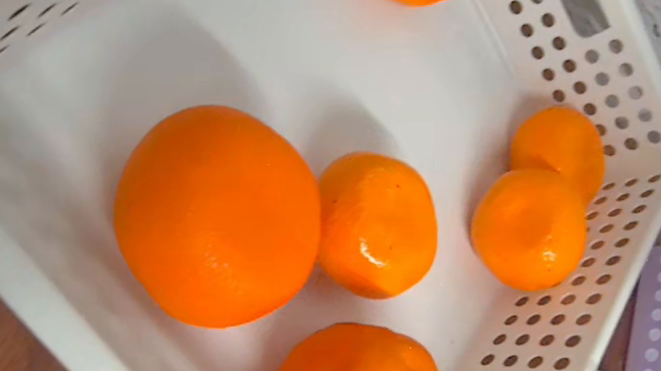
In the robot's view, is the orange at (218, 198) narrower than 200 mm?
Yes
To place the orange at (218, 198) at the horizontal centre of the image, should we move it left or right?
Right
